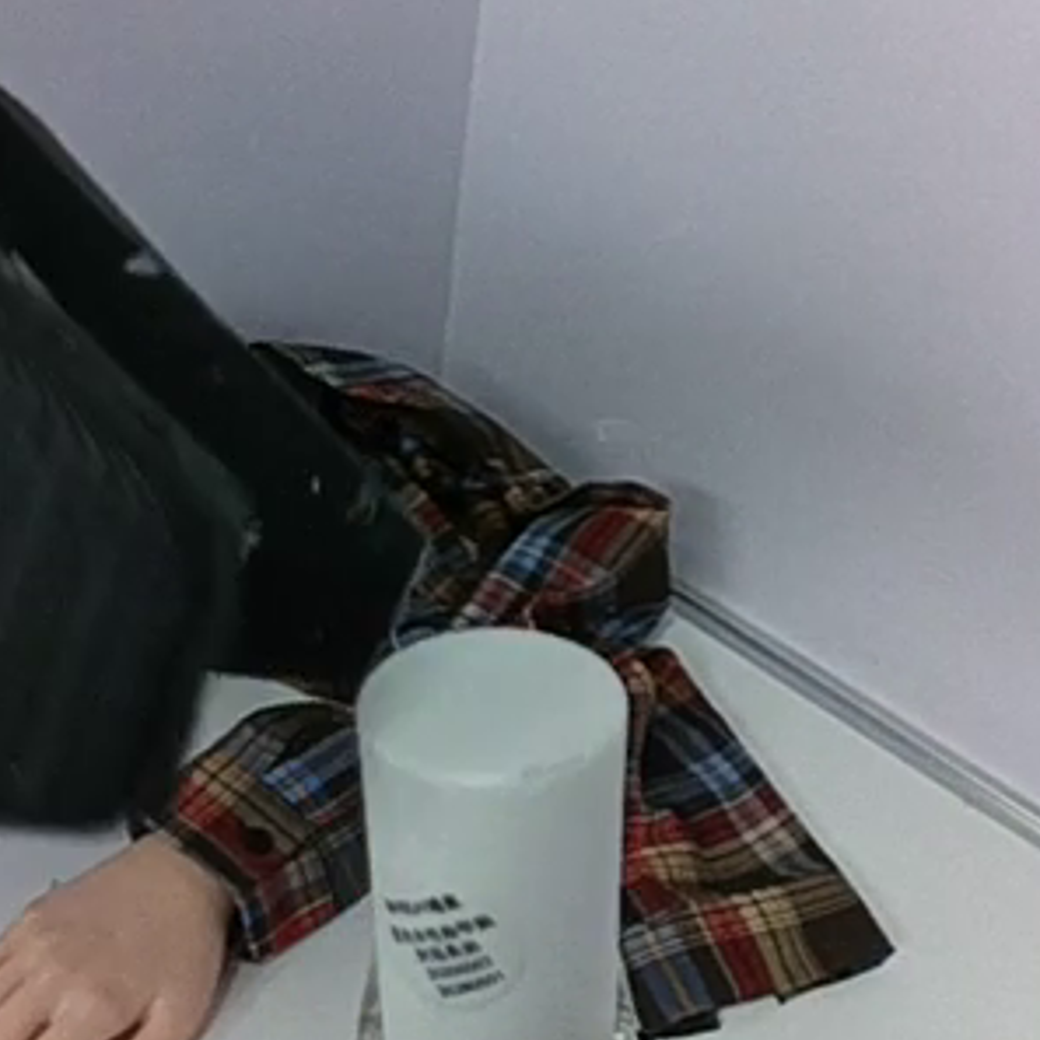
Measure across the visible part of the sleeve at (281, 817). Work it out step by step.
True size ≈ 9.5 cm
Edges: (217, 744), (356, 902)
Size in the image = √((356 − 217)² + (902 − 744)²) = 210 px
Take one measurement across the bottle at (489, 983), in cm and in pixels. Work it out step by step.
True size ≈ 1.6 cm
Edges: (372, 983), (621, 983)
Size in the image = 621 − 372 = 249 px
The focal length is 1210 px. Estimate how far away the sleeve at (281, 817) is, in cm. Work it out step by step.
Depth = focal length × true size ÷ size in the image = 1210 × 9.5 ÷ 210 = 54.7 cm
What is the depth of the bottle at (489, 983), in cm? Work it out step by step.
Depth = focal length × true size ÷ size in the image = 1210 × 1.6 ÷ 249 = 7.8 cm
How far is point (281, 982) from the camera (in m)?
0.484
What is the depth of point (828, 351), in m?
0.665
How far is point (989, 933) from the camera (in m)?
0.546
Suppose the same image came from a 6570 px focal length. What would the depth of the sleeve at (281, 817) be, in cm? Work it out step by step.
Depth = focal length × true size ÷ size in the image = 6570 × 9.5 ÷ 210 = 297.2 cm
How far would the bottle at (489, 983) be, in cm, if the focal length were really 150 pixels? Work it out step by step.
Depth = focal length × true size ÷ size in the image = 150 × 1.6 ÷ 249 = 1.0 cm
